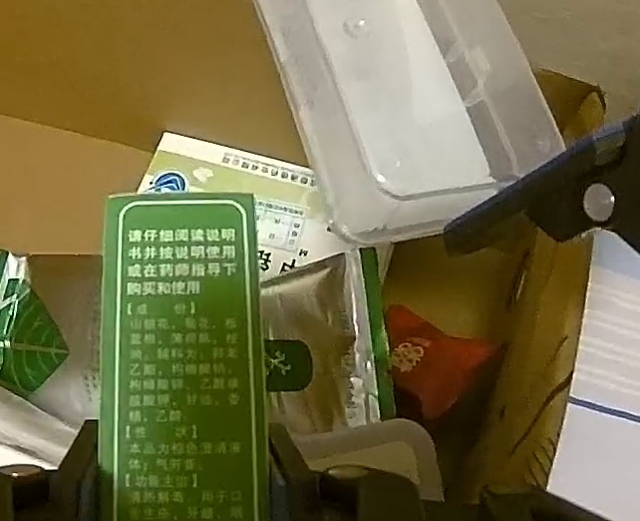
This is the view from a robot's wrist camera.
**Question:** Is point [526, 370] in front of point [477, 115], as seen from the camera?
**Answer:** No

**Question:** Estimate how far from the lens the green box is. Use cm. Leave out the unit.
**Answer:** 12.7

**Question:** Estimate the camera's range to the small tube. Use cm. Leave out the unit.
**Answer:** No small tube visible

